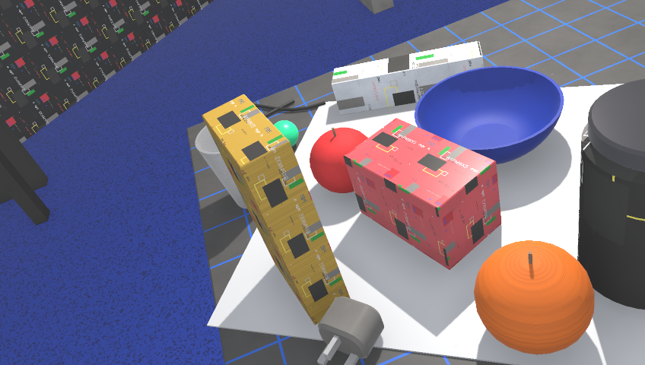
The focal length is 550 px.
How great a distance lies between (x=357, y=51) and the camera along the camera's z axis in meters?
2.698

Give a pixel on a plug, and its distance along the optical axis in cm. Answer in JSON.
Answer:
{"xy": [349, 330], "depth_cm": 41.7}

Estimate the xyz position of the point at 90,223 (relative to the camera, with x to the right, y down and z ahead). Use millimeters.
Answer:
(-929, 166, 2208)

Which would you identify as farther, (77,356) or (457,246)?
(77,356)

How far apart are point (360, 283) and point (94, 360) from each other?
1.449 metres

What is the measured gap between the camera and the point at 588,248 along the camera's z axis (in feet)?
1.316

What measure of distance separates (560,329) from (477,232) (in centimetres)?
13.4

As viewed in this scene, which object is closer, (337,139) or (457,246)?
(457,246)

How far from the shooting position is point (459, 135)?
0.602 meters

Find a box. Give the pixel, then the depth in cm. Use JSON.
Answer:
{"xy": [400, 77], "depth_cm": 65.8}

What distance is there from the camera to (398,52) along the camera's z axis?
0.792 metres

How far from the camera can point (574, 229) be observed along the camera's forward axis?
1.550 ft

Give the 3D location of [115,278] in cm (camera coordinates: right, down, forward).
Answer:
(-71.9, 33.5, 191.7)

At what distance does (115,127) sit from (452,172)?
2.616 m

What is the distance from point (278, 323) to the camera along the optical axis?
18.99 inches

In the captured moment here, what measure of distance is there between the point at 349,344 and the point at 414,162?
6.44 inches

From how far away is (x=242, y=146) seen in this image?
0.377 m

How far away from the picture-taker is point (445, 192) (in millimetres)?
439

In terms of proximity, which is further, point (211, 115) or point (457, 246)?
point (457, 246)
